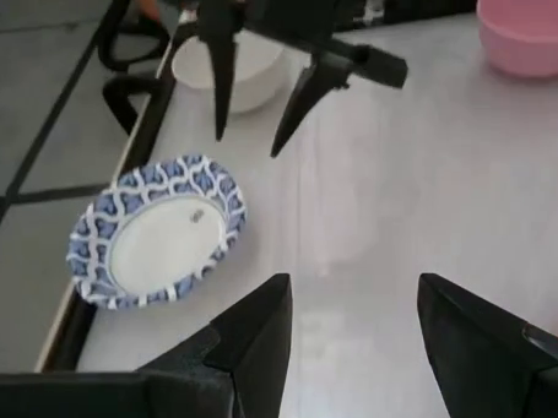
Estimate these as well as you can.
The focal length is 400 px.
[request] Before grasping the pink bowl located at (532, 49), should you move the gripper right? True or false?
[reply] true
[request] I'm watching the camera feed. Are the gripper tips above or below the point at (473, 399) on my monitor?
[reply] above
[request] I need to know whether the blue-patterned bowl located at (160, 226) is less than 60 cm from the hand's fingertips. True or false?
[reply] true
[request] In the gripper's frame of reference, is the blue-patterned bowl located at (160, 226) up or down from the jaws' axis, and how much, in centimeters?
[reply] down 10.0
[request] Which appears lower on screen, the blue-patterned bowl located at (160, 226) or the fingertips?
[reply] the fingertips
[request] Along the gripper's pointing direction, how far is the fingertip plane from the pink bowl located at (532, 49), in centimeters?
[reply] 37.7
